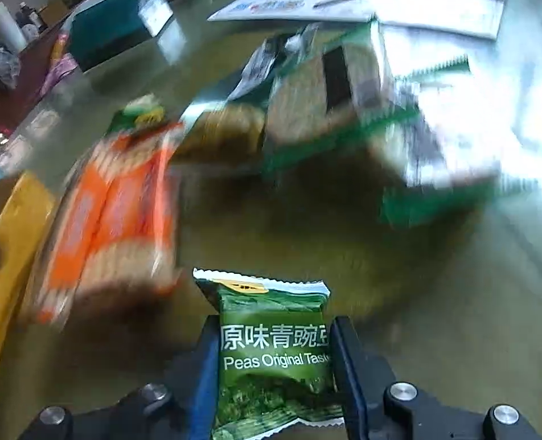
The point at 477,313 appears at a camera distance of 136 millimeters.
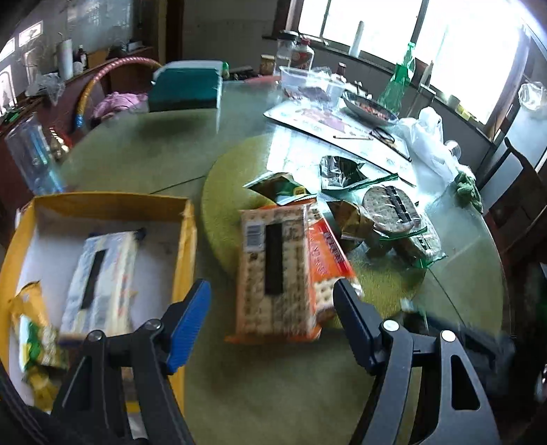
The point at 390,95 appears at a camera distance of 596 millimeters.
